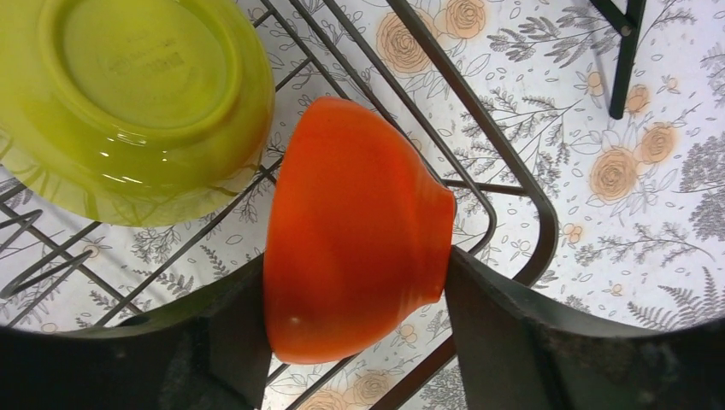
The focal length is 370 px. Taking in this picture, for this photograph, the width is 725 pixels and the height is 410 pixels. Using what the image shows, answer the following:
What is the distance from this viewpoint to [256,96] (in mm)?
147

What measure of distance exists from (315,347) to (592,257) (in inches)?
10.04

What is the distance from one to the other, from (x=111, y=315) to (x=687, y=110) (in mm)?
426

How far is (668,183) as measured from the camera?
282 millimetres

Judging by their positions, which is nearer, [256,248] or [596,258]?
[256,248]

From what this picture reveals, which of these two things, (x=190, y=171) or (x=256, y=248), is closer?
(x=190, y=171)

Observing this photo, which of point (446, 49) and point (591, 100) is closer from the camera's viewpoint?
point (446, 49)

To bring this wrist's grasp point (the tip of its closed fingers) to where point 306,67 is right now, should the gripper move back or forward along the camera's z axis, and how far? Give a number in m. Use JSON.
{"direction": "forward", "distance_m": 0.071}

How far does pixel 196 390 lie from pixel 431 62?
0.219 m

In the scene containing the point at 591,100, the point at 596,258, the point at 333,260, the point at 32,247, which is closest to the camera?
the point at 333,260

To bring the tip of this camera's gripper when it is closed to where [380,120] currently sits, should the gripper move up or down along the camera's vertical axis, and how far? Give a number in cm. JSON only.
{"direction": "up", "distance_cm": 5.0}

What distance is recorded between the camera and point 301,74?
0.725 ft

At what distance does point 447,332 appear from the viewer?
0.274 m

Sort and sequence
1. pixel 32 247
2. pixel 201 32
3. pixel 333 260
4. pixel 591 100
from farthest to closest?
pixel 591 100 → pixel 32 247 → pixel 201 32 → pixel 333 260

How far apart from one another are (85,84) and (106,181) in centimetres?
3.3

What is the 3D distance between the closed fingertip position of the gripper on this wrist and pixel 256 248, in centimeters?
11.2

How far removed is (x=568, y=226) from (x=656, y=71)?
126 millimetres

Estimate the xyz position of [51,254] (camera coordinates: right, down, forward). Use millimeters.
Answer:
(-186, 27, 217)

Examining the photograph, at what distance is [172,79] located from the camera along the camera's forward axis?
12.7cm

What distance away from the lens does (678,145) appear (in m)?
0.277

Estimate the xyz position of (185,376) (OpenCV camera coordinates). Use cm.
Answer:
(-3.3, 3.1, 6.7)

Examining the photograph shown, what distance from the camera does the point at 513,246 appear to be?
0.884ft

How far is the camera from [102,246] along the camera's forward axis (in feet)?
0.724

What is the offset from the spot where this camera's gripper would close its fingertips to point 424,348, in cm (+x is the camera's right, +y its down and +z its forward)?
(4.4, 8.5, 12.4)

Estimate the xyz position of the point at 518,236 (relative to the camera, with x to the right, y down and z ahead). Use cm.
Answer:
(11.1, 2.0, 26.8)

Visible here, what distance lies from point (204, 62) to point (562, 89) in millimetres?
229

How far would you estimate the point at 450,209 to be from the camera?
137mm
